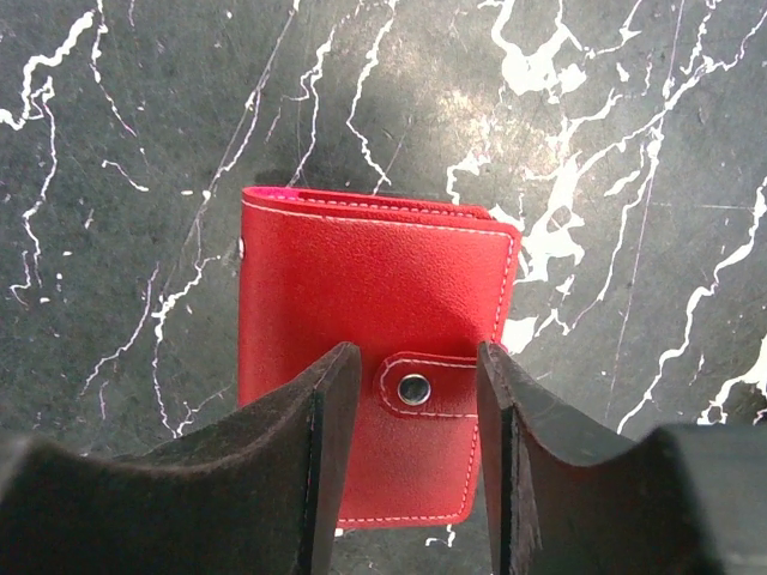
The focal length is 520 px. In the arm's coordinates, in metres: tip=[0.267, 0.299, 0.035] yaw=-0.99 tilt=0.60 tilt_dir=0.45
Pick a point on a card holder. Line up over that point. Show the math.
Card holder: at (375, 272)
Going straight down, the gripper lands at: (414, 354)
Error right in the image ≈ -0.010 m
Error up in the image ≈ 0.025 m
Image right, in the arm's axes = (cos(yaw), sin(yaw)) = (cos(-0.99), sin(-0.99)) = (0.549, -0.836)
Image up, in the arm's axes = (-sin(yaw), cos(yaw)) = (0.836, 0.549)
Move = error right * image right + error up * image up = -0.010 * (0.549, -0.836) + 0.025 * (0.836, 0.549) = (0.015, 0.022) m
Target = tip + move = (0.267, 0.299) + (0.015, 0.022) = (0.282, 0.321) m
Length of the move = sqrt(0.015^2 + 0.022^2) = 0.027 m
Lined up to begin with (within 0.02 m)? 0.027 >= 0.02, so no
